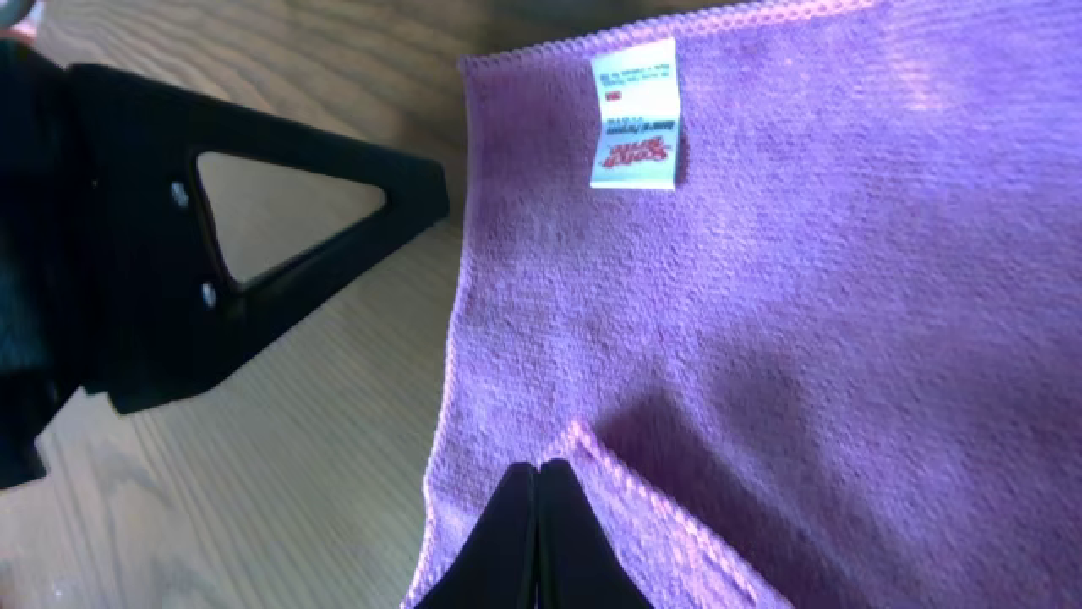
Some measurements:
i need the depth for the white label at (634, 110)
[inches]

5.4

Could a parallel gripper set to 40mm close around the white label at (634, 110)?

Yes.

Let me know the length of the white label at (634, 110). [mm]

35

